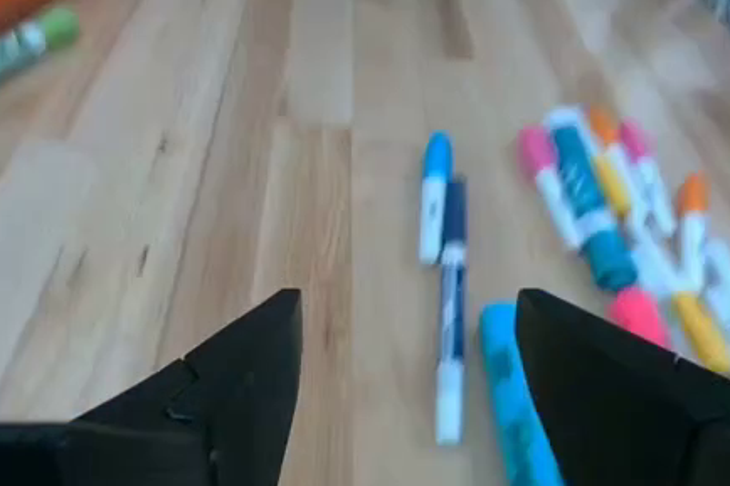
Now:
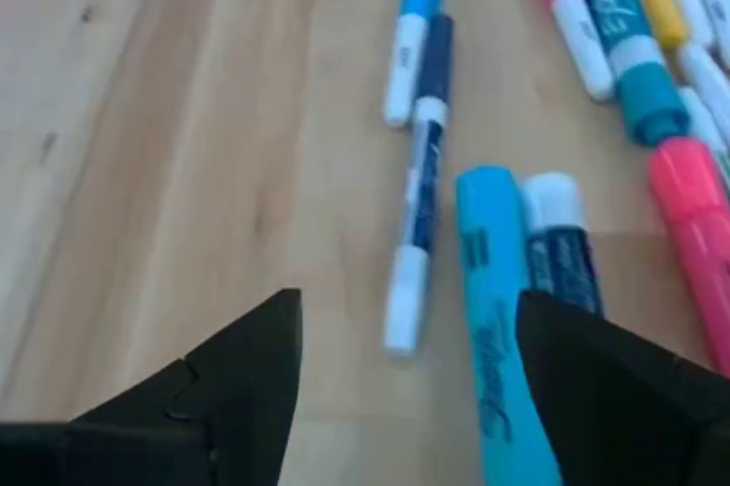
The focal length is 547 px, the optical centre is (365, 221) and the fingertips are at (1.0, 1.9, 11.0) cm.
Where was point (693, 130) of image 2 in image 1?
[640, 281]
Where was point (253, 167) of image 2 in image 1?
[318, 290]
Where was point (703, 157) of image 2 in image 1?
[648, 302]
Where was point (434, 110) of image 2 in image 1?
[459, 253]
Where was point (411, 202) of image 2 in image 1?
[448, 326]
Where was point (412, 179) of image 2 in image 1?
[447, 308]
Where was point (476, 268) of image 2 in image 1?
[502, 380]
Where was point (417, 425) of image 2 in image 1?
out of view
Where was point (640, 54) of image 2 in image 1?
[601, 223]
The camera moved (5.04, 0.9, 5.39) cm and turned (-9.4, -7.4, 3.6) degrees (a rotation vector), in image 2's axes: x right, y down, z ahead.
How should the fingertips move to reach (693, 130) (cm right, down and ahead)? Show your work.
Same point in image 1: (640, 281)
Lens distortion: small
Corrected for the turn = (640, 281) rotated by (9.4, 7.4, -3.6) degrees = (735, 171)
Disparity in x = 735 - 693 = 42 px
Pixels from centre = 735 - 365 = 370 px
Depth = (focal length * move right - pixels from centre * move ahead) / disparity = (547 * 5.04 - 370 * 5.39) / 42 = (2756.88 - 1994.3) / 42 = 762.58 / 42 = 18.2 cm
Right of the camera = (x - centre x) * depth / focal length = (693 - 365) * 18.2 / 547 = 10.9 cm
Down from the camera = (y - centre y) * depth / focal length = (130 - 221) * 18.2 / 547 = -3.0 cm
Offset = (right, down, depth) - fingertips = (10.9, -3.0, 18.2) - (1.0, 1.9, 11.0) = (9.9, -4.9, 7.2) cm
Between the fingers? no
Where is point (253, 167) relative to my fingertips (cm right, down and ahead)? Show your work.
Same point in image 1: (318, 290)
Lens distortion: small
Corrected for the turn = (318, 290) rotated by (9.4, 7.4, -3.6) degrees = (391, 200)
Disparity in x = 391 - 253 = 138 px
Pixels from centre = 391 - 365 = 26 px
Depth = (focal length * move right - pixels from centre * move ahead) / disparity = (547 * 5.04 - 26 * 5.39) / 138 = (2756.88 - 140.14) / 138 = 2616.74 / 138 = 19.0 cm
Right of the camera = (x - centre x) * depth / focal length = (253 - 365) * 19.0 / 547 = -3.9 cm
Down from the camera = (y - centre y) * depth / focal length = (167 - 221) * 19.0 / 547 = -1.9 cm
Offset = (right, down, depth) - fingertips = (-3.9, -1.9, 19.0) - (1.0, 1.9, 11.0) = (-4.9, -3.8, 8.0) cm
Between the fingers? no
